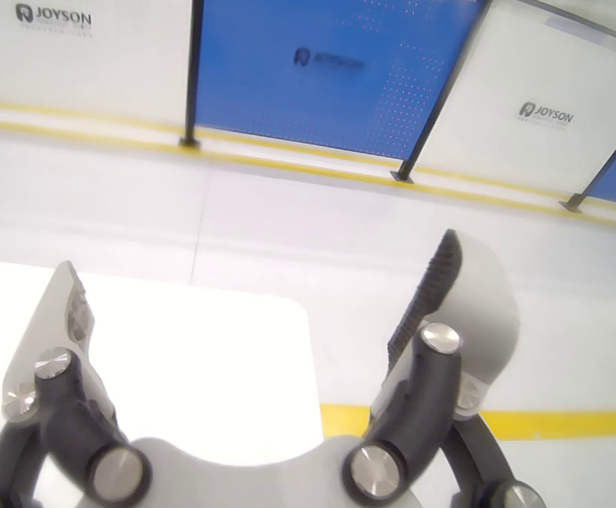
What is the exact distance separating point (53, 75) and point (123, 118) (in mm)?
440

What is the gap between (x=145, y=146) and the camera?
185.7 centimetres

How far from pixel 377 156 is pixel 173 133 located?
1348 mm

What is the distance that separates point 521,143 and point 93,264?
2694 millimetres

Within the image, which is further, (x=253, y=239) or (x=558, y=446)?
(x=253, y=239)

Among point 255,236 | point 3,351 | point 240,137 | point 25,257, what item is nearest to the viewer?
point 3,351

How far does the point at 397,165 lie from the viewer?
2400 millimetres

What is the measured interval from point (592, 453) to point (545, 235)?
141.2 centimetres

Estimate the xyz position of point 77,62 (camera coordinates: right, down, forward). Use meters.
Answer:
(-1.291, -1.083, 1.675)

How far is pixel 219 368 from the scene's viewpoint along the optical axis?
1.280ft

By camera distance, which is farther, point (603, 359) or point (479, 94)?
point (479, 94)

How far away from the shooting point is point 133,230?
138.1cm

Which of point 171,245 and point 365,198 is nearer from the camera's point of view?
point 171,245

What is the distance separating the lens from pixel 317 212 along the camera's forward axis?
5.925 ft

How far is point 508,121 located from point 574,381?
1.630 m

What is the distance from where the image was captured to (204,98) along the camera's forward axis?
190.0 cm

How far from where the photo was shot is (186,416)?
0.342 meters

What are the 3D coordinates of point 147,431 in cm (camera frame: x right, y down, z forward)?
(-16.0, 17.9, 32.0)

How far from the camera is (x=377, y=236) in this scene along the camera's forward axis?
1.796 meters

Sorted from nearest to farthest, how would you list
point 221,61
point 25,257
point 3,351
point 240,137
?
point 3,351 < point 25,257 < point 221,61 < point 240,137

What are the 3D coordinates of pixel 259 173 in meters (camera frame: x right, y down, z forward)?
(-0.289, -0.462, 1.941)

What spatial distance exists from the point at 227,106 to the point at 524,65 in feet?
5.791

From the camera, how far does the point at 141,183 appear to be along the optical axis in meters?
1.621
